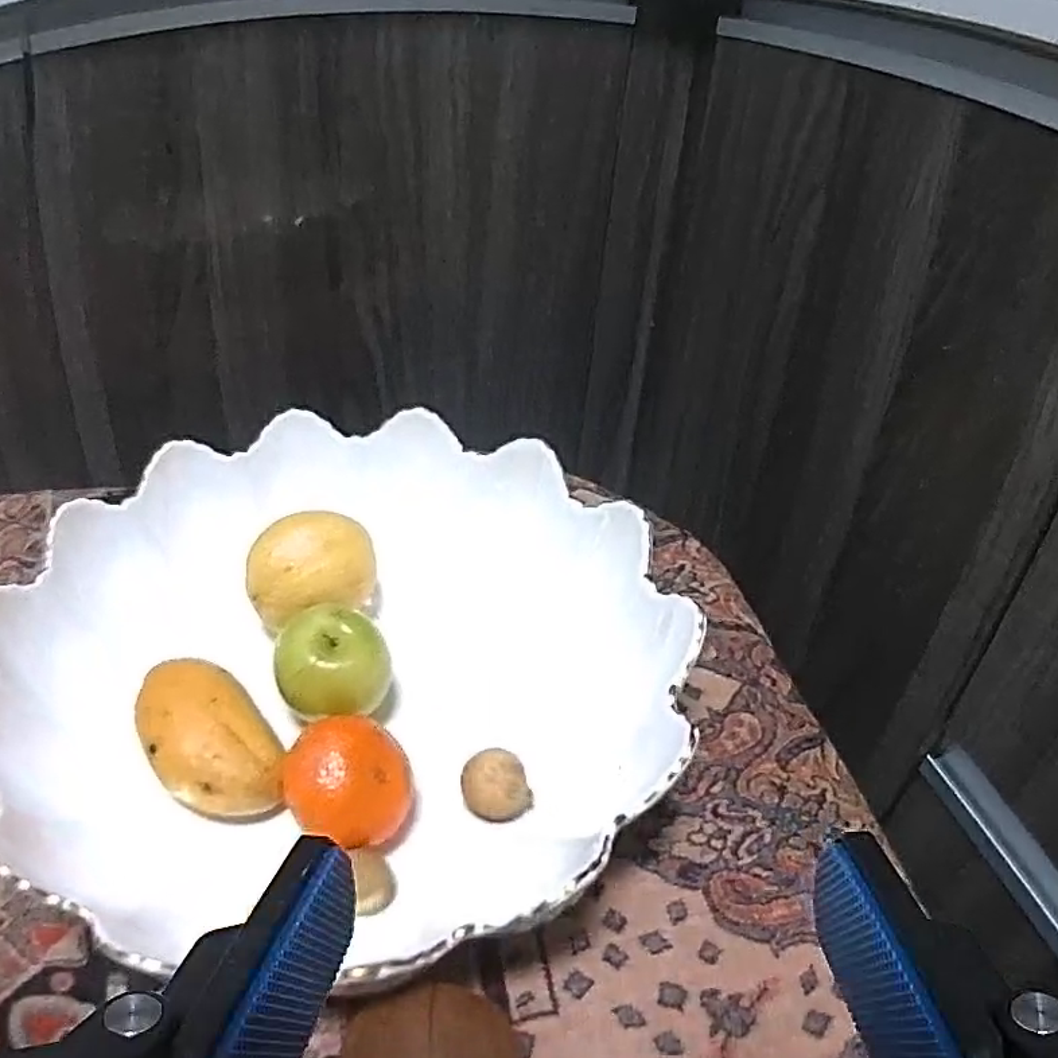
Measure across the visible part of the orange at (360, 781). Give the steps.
True size: about 4.5 cm
Endpoints: (281, 781), (411, 781)
Apparent size = 411 - 281 = 130 px
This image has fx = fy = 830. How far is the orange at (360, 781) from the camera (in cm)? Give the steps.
Distance = focal length * true size / apparent size = 830 * 4.5 / 130 = 28.7 cm
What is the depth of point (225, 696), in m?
0.29
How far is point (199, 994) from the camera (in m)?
0.07
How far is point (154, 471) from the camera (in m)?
0.35
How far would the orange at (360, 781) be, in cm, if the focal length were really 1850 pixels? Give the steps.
Distance = focal length * true size / apparent size = 1850 * 4.5 / 130 = 64.0 cm
